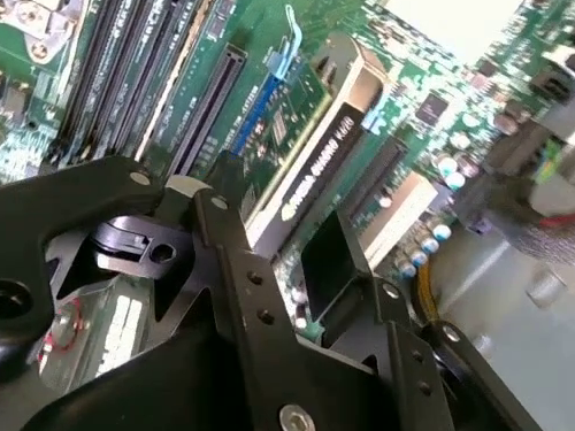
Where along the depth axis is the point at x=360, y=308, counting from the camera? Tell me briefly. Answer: Measured from the camera, the point at x=360, y=308 is 113 mm away.
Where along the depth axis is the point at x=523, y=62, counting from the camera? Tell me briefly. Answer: Measured from the camera, the point at x=523, y=62 is 197 mm away.
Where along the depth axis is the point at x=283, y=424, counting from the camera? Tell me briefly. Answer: Measured from the camera, the point at x=283, y=424 is 62 mm away.
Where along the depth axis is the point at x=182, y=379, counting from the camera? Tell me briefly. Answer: Measured from the camera, the point at x=182, y=379 is 69 mm away.
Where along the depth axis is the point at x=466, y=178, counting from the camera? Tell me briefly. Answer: Measured from the camera, the point at x=466, y=178 is 216 mm away.
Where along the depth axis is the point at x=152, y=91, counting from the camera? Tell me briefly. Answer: Measured from the camera, the point at x=152, y=91 is 184 mm away.
